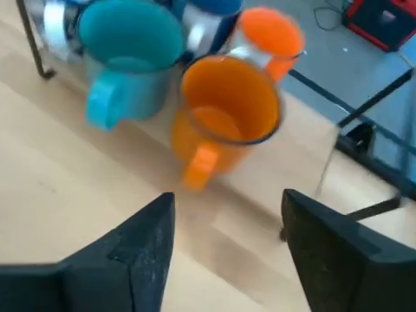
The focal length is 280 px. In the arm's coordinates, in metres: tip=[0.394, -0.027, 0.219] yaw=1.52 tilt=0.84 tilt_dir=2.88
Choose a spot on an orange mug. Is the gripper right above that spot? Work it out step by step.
Orange mug: pixel (225, 114)
Where the gripper would land: (165, 262)
Offset right in the picture ≈ 0.052 m
Offset up in the picture ≈ 0.158 m
Picture right, in the arm's axes = (cos(yaw), sin(yaw)) = (cos(1.52), sin(1.52)) = (0.051, 0.999)
Picture up, in the arm's axes = (-sin(yaw), cos(yaw)) = (-0.999, 0.051)
Move = offset right * picture right + offset up * picture up = 0.052 * (0.051, 0.999) + 0.158 * (-0.999, 0.051) = (-0.155, 0.060) m
Target = tip + move = (0.394, -0.027) + (-0.155, 0.060) = (0.239, 0.033) m
Length of the move = sqrt((-0.155)^2 + 0.060^2) = 0.166 m
Lined up (within 0.02 m)? 0.166 >= 0.02, so no
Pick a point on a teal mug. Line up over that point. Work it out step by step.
Teal mug: pixel (129, 61)
Where the gripper would land: (165, 262)
Offset right in the picture ≈ -0.063 m
Offset up in the picture ≈ 0.211 m
Picture right, in the arm's axes = (cos(yaw), sin(yaw)) = (cos(1.52), sin(1.52)) = (0.051, 0.999)
Picture up, in the arm's axes = (-sin(yaw), cos(yaw)) = (-0.999, 0.051)
Move = offset right * picture right + offset up * picture up = -0.063 * (0.051, 0.999) + 0.211 * (-0.999, 0.051) = (-0.214, -0.052) m
Target = tip + move = (0.394, -0.027) + (-0.214, -0.052) = (0.180, -0.079) m
Length of the move = sqrt((-0.214)^2 + (-0.052)^2) = 0.220 m
Lined up before moving (within 0.02 m)? 0.220 >= 0.02, so no
